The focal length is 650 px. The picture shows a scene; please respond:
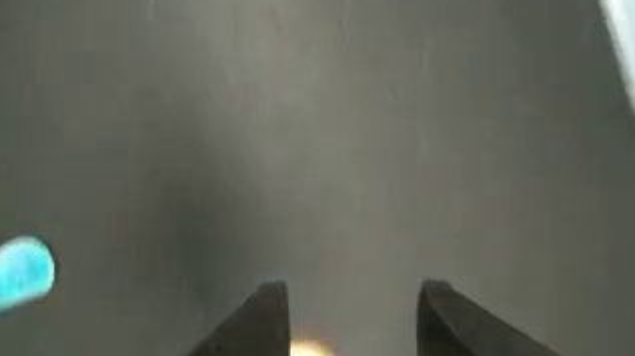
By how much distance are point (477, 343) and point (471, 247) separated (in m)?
0.187

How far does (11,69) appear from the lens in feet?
0.770

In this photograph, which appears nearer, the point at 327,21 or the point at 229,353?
the point at 229,353

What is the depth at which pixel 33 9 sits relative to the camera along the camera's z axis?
0.776 ft

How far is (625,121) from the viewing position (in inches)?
10.89

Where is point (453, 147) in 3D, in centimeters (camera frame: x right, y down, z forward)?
(5.4, -1.2, 26.4)

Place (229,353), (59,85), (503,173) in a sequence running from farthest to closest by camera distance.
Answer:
(503,173) > (59,85) > (229,353)

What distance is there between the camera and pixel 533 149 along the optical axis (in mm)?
270

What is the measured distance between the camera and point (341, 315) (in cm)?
25.5

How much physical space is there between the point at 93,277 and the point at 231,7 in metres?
0.114

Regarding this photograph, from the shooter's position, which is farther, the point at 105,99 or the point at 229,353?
the point at 105,99

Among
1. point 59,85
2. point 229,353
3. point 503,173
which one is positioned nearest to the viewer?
point 229,353

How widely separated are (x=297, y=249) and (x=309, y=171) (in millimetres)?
30

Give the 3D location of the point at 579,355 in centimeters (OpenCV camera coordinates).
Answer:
(10.9, 7.4, 27.2)

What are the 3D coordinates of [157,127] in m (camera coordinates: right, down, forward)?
(-0.060, -0.019, 0.244)

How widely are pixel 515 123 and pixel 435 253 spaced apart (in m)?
0.062

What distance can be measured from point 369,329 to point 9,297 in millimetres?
137

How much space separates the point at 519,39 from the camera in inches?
10.59

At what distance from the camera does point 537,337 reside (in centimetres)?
26.9

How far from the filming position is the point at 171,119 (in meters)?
0.245

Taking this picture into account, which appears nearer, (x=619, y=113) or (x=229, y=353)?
(x=229, y=353)

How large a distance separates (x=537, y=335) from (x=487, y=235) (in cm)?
4.7

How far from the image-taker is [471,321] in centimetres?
8.9
